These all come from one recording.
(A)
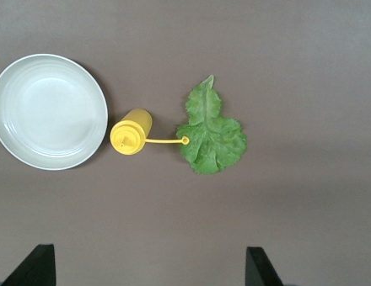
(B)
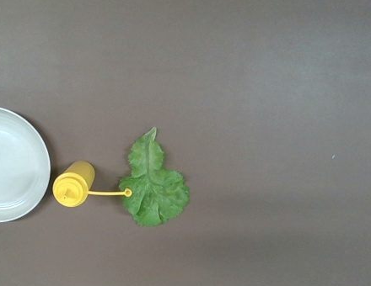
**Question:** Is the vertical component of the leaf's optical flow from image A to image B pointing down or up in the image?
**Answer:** down

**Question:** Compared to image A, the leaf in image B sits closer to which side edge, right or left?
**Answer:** left

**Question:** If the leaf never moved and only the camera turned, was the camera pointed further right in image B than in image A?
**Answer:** yes

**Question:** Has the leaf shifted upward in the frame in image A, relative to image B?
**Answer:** yes

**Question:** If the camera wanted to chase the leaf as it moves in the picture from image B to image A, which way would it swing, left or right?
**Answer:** right

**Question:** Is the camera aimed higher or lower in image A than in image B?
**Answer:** lower

